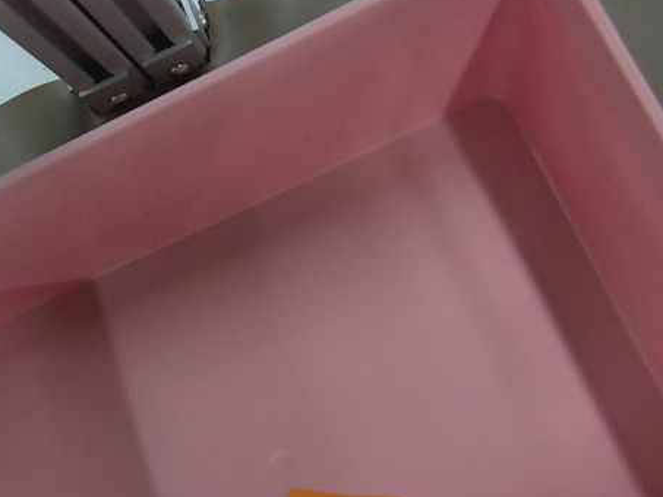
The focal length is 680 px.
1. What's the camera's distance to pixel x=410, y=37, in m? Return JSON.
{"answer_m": 0.237}
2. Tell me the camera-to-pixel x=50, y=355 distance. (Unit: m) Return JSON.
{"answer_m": 0.314}
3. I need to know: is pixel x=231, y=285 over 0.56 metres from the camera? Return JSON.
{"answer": false}
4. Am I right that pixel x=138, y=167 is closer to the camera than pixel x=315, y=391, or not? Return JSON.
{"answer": true}
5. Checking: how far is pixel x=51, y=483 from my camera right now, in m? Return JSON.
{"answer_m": 0.301}
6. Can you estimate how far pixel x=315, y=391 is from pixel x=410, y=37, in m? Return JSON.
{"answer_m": 0.149}
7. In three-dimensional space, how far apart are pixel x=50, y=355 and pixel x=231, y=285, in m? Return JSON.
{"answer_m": 0.094}
